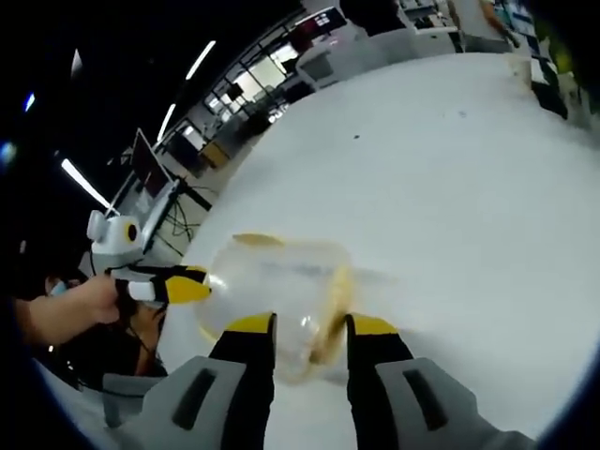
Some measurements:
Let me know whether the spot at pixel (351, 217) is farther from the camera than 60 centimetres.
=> no
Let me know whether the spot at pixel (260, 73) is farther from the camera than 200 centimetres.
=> yes
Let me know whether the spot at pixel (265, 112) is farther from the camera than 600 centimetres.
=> no
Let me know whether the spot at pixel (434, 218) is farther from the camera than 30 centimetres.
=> no
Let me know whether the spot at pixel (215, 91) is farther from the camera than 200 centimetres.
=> yes
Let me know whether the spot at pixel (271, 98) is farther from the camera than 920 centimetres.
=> no
